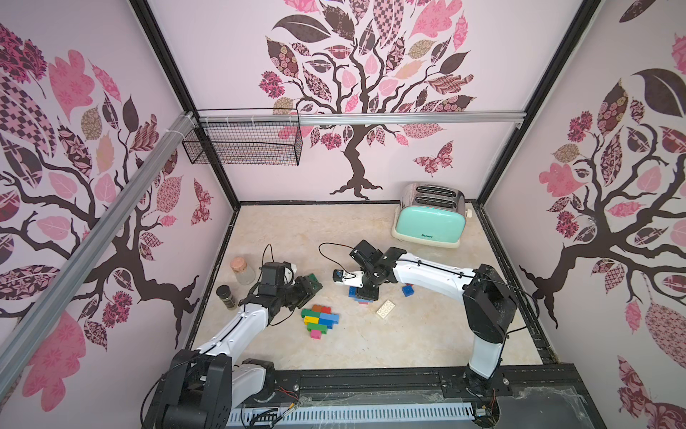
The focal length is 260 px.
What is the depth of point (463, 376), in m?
0.757
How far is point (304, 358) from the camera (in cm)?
80.6
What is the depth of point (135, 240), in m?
0.691
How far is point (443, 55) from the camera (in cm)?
81.3
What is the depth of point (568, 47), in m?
0.770
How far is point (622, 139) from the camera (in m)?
0.642
